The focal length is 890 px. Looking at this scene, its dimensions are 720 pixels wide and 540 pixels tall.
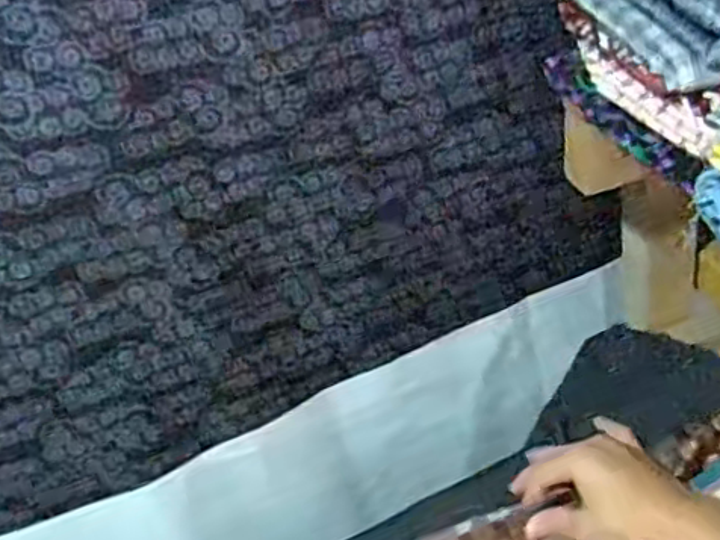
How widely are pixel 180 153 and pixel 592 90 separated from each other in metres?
0.279

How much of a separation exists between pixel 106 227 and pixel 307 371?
0.214 metres

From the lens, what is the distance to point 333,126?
67.5 centimetres

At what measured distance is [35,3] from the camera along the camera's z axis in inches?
21.89

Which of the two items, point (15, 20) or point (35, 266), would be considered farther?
point (35, 266)

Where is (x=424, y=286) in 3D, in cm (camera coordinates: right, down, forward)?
(5.9, 1.6, 78.2)

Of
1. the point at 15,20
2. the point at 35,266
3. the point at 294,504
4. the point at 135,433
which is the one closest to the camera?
the point at 15,20

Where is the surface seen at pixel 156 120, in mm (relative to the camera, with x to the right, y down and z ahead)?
(-127, -95, 615)

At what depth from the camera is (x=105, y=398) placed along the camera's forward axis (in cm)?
70.4

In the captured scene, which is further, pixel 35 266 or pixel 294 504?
pixel 294 504

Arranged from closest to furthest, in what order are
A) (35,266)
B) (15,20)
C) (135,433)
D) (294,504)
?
1. (15,20)
2. (35,266)
3. (135,433)
4. (294,504)

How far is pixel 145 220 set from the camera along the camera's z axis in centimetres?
64.6

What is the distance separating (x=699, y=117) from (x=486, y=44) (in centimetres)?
23.3

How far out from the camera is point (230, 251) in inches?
26.96

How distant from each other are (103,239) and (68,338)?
0.080 m

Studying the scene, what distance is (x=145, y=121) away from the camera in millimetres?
612

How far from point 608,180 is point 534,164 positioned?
0.118 metres

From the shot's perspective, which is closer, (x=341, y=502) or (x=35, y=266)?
(x=35, y=266)

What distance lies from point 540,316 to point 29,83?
1.661ft

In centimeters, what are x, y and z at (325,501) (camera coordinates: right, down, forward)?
(-2.9, 22.4, 86.1)

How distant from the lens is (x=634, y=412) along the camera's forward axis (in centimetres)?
72.4

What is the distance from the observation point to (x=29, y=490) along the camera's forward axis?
0.716 metres

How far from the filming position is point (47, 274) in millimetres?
645
